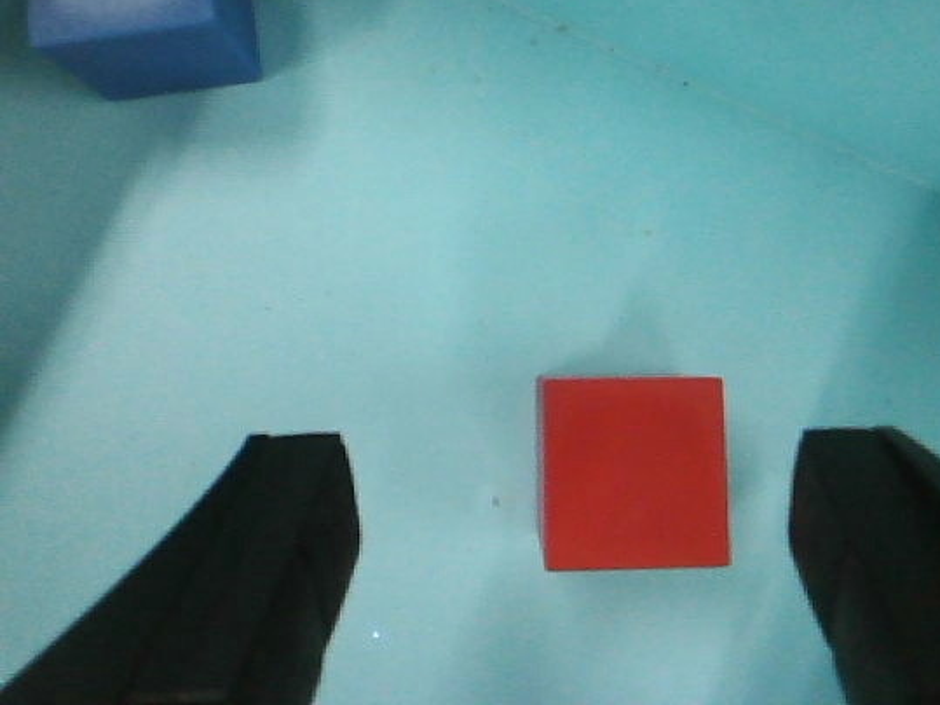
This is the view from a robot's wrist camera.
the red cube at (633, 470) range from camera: 6.7 inches
